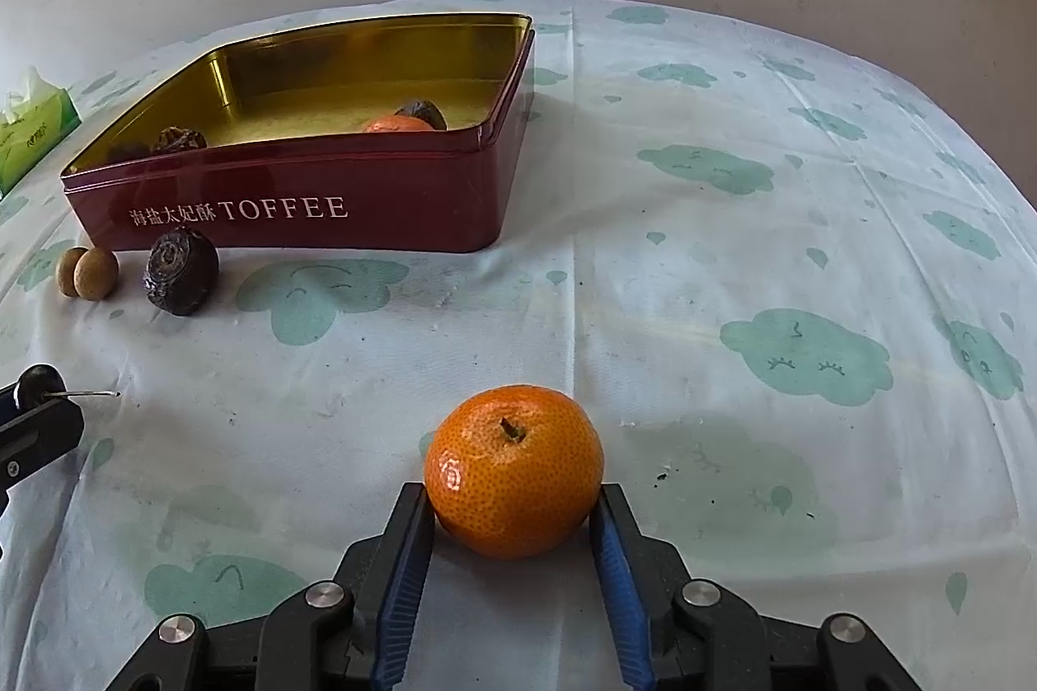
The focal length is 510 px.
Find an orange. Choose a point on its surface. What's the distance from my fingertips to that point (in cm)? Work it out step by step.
Where the fingertips would meet: at (514, 509), depth ≈ 12.9 cm
Orange: at (514, 465), depth ≈ 10.3 cm
Forward = object depth − fingertip depth = 10.3 − 12.9 = -2.6 cm
Right of the fingertips ≈ 0.0 cm
Down from the fingertips ≈ -1.7 cm
Straight-line distance = √(forward² + right² + down²) = √((-2.6)² + 0.0² + (-1.7)²) = 3.1 cm
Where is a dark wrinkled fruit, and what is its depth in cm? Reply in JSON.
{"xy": [180, 275], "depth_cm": 16.5}
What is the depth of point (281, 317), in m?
0.17
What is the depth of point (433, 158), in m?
0.16
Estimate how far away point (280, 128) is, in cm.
27.1
